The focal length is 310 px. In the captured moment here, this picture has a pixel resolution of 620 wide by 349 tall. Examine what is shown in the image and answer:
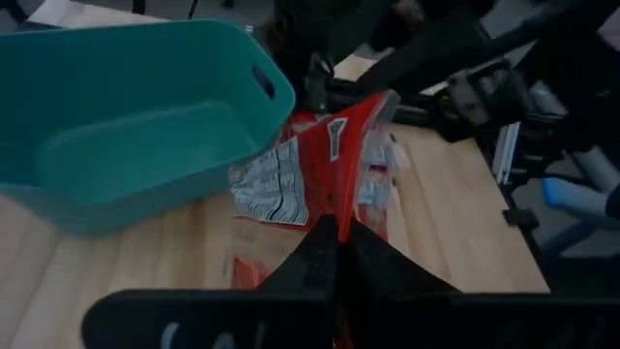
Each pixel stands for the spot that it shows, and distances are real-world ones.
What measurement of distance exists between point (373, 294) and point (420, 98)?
0.57 meters

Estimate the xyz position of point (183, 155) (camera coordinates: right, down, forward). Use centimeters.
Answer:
(-15.8, -2.7, 38.4)

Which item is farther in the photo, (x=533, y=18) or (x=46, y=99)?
(x=533, y=18)

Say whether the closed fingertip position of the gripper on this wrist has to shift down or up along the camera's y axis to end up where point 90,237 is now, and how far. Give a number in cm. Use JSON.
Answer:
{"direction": "down", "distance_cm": 3.9}

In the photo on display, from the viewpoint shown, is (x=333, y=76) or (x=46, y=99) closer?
(x=46, y=99)

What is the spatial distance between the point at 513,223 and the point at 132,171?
1.737 ft

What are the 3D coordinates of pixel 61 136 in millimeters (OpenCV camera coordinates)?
(-283, -47, 350)

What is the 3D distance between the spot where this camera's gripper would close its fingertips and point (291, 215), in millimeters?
31

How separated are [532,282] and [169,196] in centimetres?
46.9

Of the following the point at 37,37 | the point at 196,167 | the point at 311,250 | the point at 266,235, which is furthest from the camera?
the point at 196,167

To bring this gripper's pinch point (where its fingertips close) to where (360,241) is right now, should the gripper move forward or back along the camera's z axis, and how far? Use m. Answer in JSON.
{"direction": "back", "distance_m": 0.027}

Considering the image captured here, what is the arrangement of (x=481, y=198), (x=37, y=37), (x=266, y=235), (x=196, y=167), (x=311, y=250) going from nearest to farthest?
(x=311, y=250)
(x=266, y=235)
(x=37, y=37)
(x=196, y=167)
(x=481, y=198)

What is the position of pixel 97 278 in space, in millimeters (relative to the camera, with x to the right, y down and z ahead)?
(-199, 93, 288)

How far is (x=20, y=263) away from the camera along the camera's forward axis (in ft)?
0.92

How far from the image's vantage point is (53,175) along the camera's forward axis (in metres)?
0.33

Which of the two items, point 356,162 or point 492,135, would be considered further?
point 492,135

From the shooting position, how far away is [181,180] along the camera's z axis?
296 millimetres

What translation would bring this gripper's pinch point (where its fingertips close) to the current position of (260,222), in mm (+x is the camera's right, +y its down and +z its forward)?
(-34, 2, 37)

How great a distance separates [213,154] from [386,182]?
23.4 cm

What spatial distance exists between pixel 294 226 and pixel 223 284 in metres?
0.22

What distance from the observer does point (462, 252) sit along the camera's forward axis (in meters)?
0.42

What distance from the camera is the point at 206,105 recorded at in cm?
43.7

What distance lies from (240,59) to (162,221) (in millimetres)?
209

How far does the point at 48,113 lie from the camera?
32.9 centimetres

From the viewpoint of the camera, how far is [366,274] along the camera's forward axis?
6.8 cm

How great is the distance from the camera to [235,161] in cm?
31.4

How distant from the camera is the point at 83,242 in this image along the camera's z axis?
0.30m
